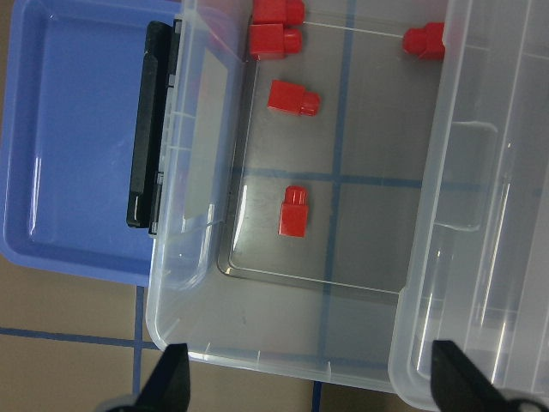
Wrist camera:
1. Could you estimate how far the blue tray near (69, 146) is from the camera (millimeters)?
495 millimeters
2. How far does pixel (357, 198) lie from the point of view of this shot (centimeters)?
49.3 centimeters
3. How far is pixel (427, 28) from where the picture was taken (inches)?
17.4 inches
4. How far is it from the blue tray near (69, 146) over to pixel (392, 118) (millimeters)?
400 millimeters
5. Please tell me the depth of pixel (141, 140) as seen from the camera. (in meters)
0.348 meters
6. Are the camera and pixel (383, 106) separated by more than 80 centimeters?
No
